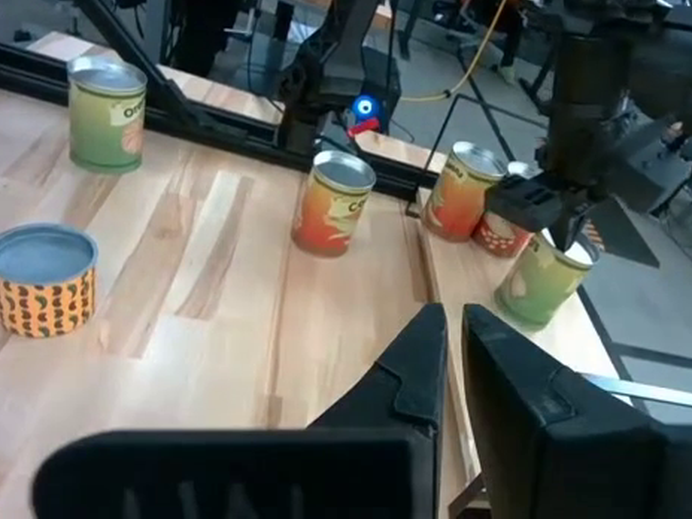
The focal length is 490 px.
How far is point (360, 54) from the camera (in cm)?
57.6
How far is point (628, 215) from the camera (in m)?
3.18
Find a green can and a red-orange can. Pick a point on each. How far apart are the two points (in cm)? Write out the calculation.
Green can: at (545, 278), depth ≈ 48.1 cm
Red-orange can: at (475, 169), depth ≈ 52.7 cm
Offset in the image plane ≈ 13.1 cm
Depth offset = 52.7 − 48.1 = 4.6 cm
Straight-line distance = √(offset in the image plane² + depth offset²) = √(13.1² + 4.6²) = 13.9 cm
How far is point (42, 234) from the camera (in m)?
0.36
